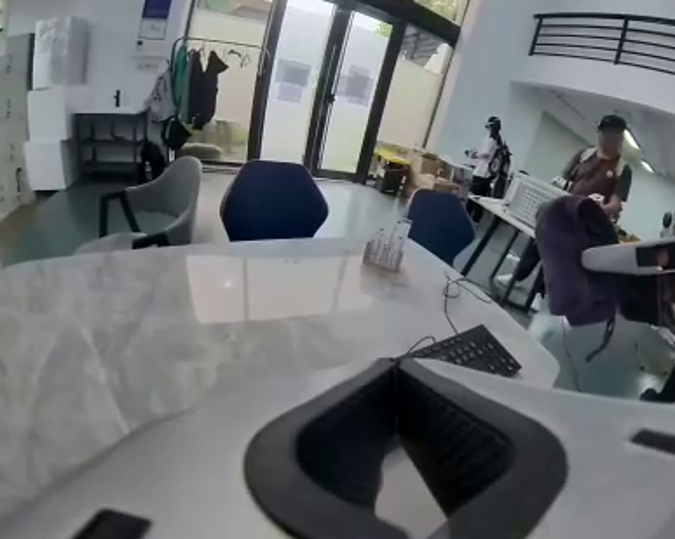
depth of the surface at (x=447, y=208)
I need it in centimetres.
about 120cm
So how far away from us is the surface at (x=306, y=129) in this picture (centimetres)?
about 324cm
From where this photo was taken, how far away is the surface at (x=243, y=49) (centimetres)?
about 241cm
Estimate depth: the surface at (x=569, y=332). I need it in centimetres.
about 166cm
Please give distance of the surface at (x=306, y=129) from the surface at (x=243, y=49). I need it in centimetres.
about 127cm
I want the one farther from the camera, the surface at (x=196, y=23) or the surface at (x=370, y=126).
the surface at (x=370, y=126)
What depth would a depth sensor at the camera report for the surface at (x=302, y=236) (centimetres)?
about 119cm
